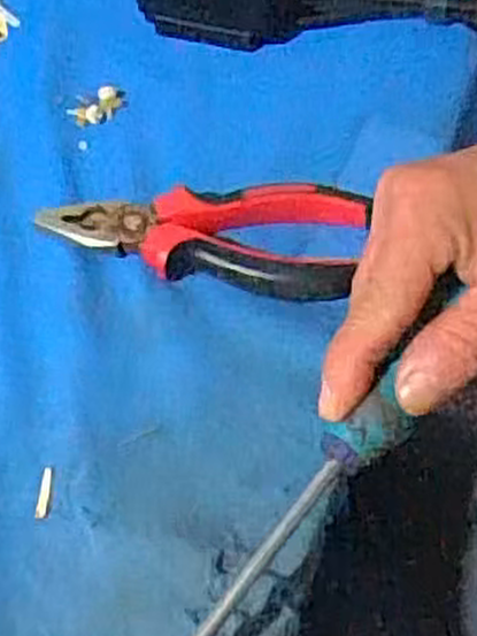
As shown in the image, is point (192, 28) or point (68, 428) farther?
point (192, 28)

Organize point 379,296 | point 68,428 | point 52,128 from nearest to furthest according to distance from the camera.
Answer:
point 379,296
point 68,428
point 52,128

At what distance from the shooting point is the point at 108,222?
41.7 centimetres

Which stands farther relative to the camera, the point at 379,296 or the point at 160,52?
the point at 160,52

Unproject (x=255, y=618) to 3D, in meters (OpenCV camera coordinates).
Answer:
(0.006, 0.103, 0.338)

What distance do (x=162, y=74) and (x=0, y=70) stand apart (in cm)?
9.0

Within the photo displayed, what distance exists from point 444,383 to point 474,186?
0.07 m

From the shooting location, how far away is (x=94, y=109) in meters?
0.47

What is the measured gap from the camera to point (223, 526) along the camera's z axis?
0.36 metres

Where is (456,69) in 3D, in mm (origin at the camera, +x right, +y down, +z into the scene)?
(121, -137, 494)

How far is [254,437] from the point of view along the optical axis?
37.5 cm

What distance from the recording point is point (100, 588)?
350 mm

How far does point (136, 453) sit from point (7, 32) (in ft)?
0.88

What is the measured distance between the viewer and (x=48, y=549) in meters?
0.36

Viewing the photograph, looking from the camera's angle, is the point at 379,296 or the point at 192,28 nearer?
the point at 379,296

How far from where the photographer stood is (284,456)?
1.206 ft

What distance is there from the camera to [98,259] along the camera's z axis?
16.41 inches

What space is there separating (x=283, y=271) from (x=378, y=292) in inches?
3.57

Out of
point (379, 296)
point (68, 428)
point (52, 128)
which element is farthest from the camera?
point (52, 128)

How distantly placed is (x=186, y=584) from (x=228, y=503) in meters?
0.03

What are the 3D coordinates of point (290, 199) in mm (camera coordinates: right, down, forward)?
(24, -54, 416)

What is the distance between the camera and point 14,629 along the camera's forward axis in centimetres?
34.5

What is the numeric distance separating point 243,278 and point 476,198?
127mm
